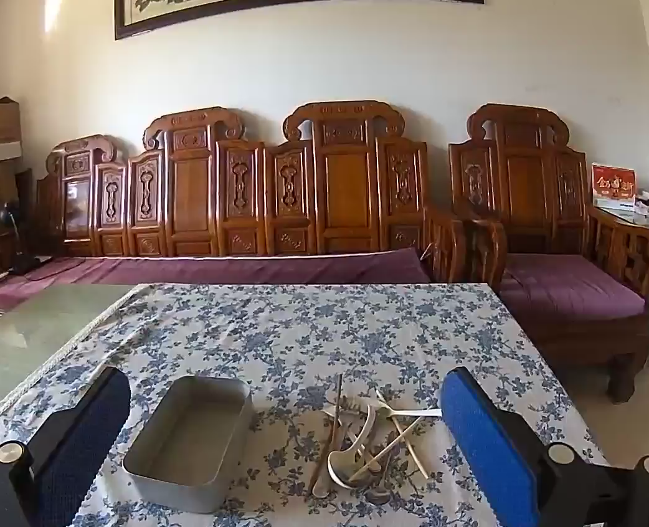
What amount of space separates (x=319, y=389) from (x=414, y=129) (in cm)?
133.9

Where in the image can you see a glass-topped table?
[27, 338]

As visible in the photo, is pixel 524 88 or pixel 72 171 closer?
pixel 524 88

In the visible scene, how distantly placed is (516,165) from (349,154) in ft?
2.47

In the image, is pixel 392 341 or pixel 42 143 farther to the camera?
pixel 42 143

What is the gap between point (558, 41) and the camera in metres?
1.37

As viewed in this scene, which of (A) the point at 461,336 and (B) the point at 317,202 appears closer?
(A) the point at 461,336

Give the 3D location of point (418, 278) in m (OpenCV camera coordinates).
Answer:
(0.326, 0.052, 1.297)

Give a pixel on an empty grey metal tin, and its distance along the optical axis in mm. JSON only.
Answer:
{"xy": [192, 441], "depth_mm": 474}

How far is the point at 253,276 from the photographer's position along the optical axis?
55.05 inches

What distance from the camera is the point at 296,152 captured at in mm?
1621

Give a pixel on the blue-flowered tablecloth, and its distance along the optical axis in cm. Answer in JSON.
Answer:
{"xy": [288, 332], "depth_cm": 78.5}

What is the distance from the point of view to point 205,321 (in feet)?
2.73

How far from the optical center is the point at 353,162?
62.97 inches

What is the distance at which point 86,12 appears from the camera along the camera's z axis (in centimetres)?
148.9

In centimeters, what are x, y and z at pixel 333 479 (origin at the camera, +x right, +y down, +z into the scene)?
(1.5, 24.7, 39.1)

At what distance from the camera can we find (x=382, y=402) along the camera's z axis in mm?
547

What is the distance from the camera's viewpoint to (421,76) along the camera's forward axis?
1521 millimetres

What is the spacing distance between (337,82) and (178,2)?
35.60 inches

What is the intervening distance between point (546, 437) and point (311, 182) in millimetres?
1374
